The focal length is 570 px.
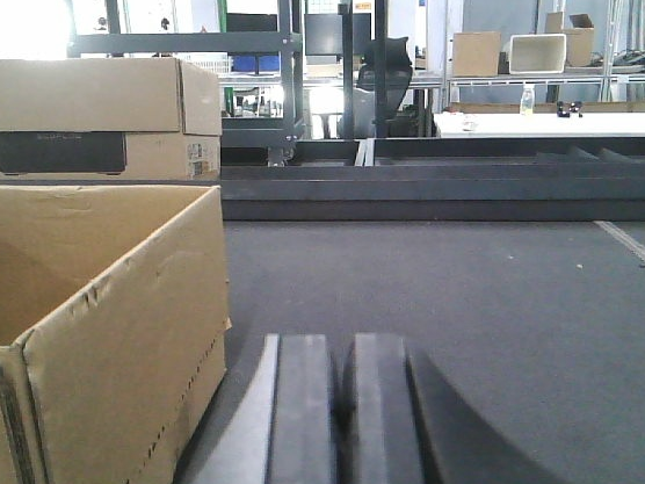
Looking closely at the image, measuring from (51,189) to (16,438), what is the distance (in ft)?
1.171

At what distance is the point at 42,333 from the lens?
0.872 ft

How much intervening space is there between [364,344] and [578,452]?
1.482ft

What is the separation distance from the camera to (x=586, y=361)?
1.970 feet

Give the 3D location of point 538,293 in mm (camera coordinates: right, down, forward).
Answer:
(284, 67, 755)

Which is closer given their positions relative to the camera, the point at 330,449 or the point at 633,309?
the point at 330,449

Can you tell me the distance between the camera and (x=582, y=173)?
1056 mm

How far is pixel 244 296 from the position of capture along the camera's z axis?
777 mm

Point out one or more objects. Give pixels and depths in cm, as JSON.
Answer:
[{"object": "box", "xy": [80, 115], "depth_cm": 110.4}, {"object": "carton", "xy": [103, 308], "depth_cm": 32.4}]

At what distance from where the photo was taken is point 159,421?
418 millimetres

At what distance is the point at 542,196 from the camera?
3.290 ft

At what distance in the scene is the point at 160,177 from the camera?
1.138 metres

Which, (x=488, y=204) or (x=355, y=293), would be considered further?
(x=488, y=204)

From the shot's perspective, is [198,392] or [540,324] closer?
[198,392]

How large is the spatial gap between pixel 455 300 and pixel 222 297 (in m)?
0.323

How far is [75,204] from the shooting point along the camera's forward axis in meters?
0.568

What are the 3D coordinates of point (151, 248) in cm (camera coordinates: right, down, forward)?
(-11.5, 0.4, 38.8)

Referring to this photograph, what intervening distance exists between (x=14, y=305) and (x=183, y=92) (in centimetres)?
57.6
